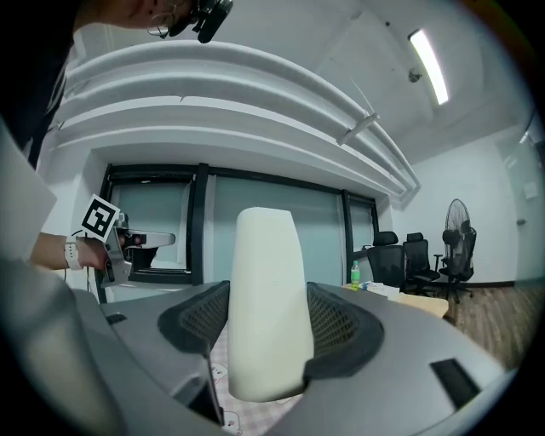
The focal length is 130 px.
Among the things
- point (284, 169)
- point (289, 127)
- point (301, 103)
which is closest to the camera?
point (301, 103)

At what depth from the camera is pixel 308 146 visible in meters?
1.042

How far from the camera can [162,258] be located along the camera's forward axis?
0.815 metres

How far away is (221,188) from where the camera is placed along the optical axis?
41.67 inches

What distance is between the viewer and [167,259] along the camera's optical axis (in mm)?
830

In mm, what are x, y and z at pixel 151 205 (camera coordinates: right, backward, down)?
(-963, -812, -113)

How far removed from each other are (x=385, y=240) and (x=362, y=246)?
1.512 ft

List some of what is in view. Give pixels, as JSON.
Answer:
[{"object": "cup", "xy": [266, 306]}]

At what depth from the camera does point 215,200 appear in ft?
3.368

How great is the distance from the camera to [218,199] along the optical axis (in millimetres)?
1039

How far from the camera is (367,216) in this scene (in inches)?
71.91

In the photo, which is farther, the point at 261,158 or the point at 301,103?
the point at 261,158

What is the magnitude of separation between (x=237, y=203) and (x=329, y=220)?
3.547ft

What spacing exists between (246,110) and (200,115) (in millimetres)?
322

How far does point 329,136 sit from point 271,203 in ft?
2.589

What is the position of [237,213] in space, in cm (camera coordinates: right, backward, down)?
(-29.0, -108.9, -5.5)

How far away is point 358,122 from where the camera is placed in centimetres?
71.3

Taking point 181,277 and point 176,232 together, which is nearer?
point 181,277
